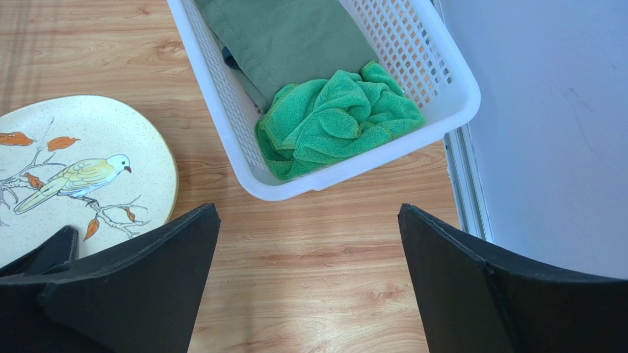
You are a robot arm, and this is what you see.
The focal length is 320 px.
The range from the camera to the plate at pixel (73, 176) is 32.5 cm.
The camera is separated from the spot at (400, 91) by 39.5 cm.
From the lens, the spot at (185, 296) is about 11.1 cm away.
The spot at (129, 133) has a depth from the camera of 33.7 cm.
Seen from the camera, of the spot at (185, 330) and the spot at (452, 89) the further one is the spot at (452, 89).
